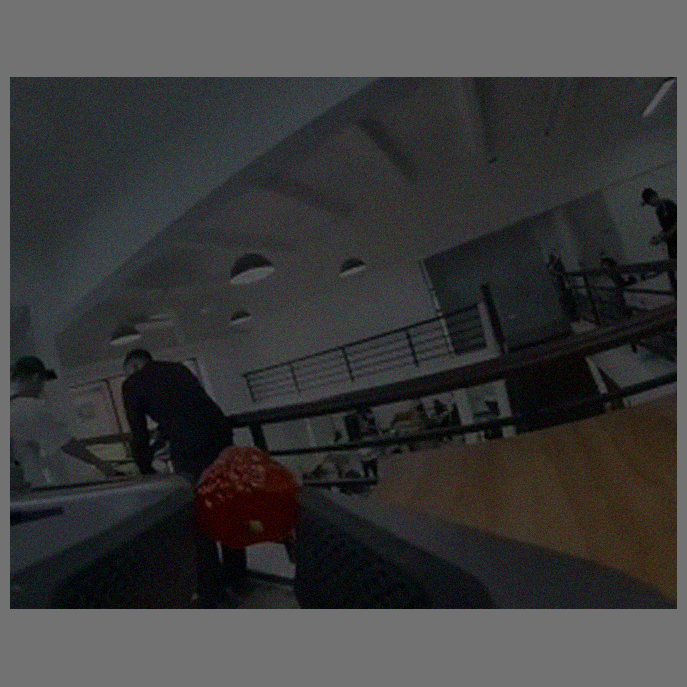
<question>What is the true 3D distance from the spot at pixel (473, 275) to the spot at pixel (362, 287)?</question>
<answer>1.90 m</answer>
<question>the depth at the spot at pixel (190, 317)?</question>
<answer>5.82 m</answer>
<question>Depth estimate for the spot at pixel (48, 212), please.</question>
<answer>2.17 m</answer>
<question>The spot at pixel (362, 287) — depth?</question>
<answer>6.36 m</answer>
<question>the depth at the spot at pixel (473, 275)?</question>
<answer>5.80 m</answer>
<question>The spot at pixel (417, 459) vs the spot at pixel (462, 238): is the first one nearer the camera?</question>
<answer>Yes</answer>
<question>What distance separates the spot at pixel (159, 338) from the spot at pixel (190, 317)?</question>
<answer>0.81 m</answer>
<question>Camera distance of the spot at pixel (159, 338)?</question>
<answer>5.16 m</answer>
